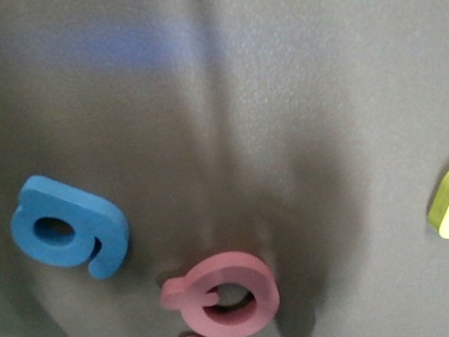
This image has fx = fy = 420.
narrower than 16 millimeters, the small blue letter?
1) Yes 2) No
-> 2
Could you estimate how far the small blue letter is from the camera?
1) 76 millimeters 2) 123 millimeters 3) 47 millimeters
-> 2
